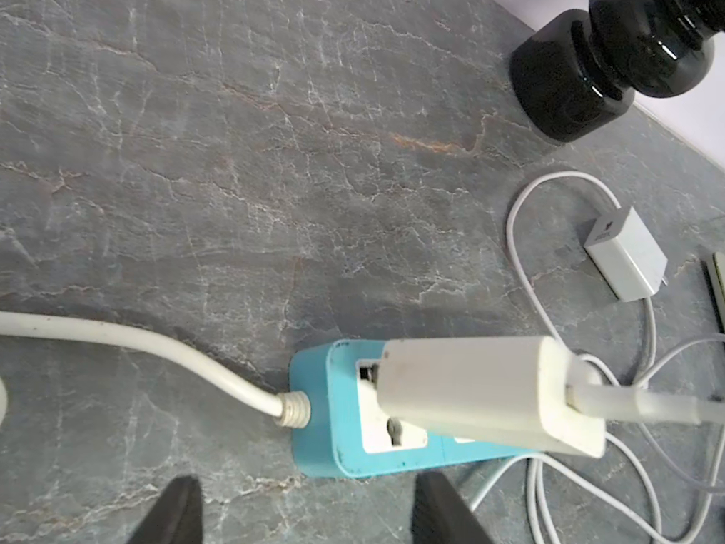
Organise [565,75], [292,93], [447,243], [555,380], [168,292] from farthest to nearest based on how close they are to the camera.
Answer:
[565,75] → [447,243] → [292,93] → [168,292] → [555,380]

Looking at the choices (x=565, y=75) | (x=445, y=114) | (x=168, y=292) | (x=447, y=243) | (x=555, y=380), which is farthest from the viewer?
(x=565, y=75)

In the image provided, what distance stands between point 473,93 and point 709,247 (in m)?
0.35

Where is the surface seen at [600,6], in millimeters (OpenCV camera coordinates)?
(166, -179, 356)

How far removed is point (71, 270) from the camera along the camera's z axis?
17.2cm

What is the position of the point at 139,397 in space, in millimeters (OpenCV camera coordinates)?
(-86, 44, 177)

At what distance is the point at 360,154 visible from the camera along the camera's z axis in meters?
0.28

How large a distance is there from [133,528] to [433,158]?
254 millimetres

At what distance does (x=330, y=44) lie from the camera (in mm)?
293

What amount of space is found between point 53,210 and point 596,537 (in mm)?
335

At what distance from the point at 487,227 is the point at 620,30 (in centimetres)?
16.0

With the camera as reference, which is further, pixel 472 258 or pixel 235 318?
pixel 472 258

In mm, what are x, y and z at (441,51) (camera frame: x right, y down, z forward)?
(57, -157, 363)

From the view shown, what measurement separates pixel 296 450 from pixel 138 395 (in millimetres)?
69

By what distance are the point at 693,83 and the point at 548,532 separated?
0.979 feet

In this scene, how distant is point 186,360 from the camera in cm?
17.7

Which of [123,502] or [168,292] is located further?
[168,292]

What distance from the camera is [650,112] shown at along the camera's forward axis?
0.58 metres

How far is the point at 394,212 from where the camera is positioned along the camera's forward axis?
0.29 metres

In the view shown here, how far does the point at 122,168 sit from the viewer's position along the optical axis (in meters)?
0.19

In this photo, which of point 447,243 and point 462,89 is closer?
point 447,243

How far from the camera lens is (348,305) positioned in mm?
248

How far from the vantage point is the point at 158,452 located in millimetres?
177
